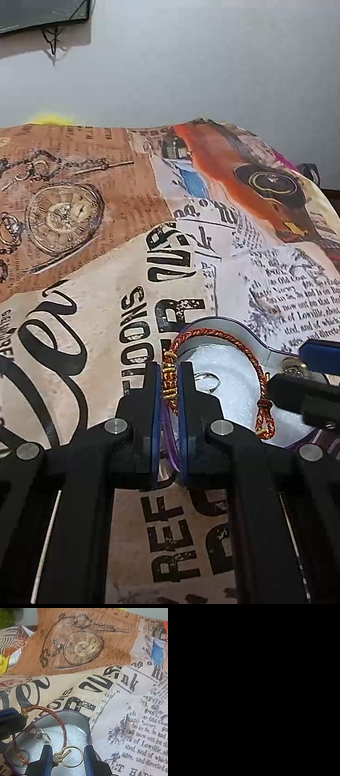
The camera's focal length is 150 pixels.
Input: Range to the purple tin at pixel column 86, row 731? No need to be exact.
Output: 164 millimetres
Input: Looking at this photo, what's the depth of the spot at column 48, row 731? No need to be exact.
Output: 165 millimetres
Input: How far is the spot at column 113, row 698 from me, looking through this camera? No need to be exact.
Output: 218 millimetres
